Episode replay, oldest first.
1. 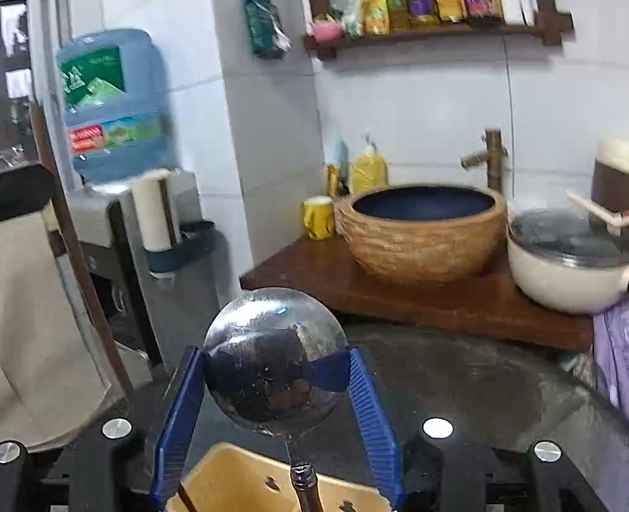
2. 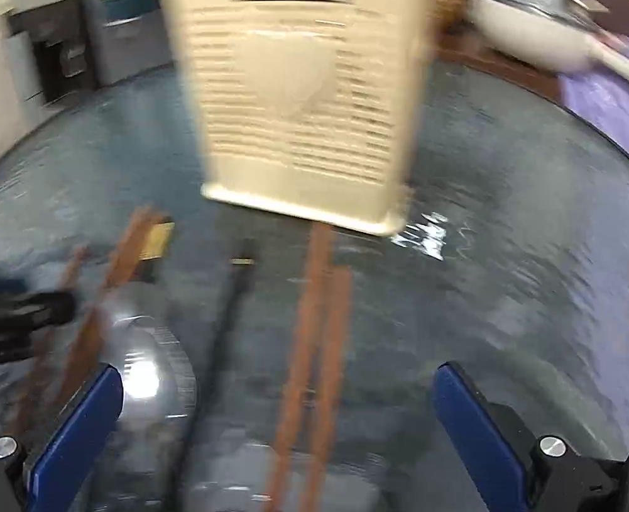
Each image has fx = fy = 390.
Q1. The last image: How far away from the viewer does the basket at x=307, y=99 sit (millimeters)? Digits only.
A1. 194

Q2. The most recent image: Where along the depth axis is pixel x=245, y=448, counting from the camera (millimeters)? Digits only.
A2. 149

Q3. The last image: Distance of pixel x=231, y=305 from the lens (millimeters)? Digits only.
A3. 204

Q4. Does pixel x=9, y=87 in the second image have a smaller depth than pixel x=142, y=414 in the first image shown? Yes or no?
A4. No.

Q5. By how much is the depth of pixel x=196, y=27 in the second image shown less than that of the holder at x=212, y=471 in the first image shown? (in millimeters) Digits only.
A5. 65

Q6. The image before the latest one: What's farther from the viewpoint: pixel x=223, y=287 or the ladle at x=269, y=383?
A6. pixel x=223, y=287

